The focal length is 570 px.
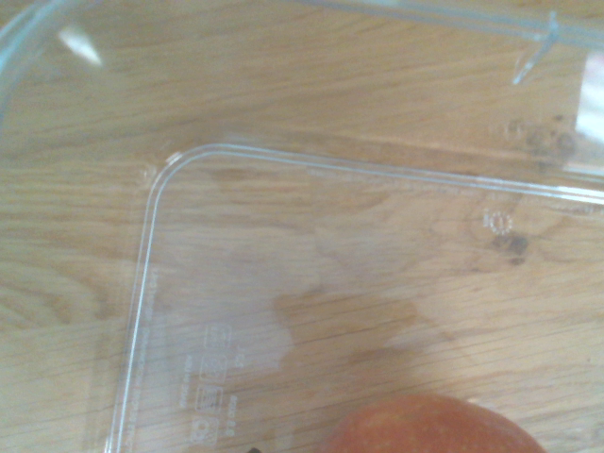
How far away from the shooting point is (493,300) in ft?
0.67

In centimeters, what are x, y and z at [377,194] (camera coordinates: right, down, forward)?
(2.7, -0.9, 20.5)

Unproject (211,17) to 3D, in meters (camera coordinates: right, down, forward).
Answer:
(-0.032, -0.072, 0.205)

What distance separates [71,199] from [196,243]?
0.148 ft

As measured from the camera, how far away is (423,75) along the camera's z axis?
20.8cm

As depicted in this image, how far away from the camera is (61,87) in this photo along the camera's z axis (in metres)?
0.20

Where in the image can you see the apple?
(435, 430)

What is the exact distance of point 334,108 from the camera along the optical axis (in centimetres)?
20.5

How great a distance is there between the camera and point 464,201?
0.21 metres

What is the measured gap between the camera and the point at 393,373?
201 millimetres

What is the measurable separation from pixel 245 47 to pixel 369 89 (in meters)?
0.05

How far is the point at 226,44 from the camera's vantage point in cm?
20.5

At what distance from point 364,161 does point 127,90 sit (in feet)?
0.29

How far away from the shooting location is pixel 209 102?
8.00 inches

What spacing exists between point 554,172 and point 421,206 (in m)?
0.05
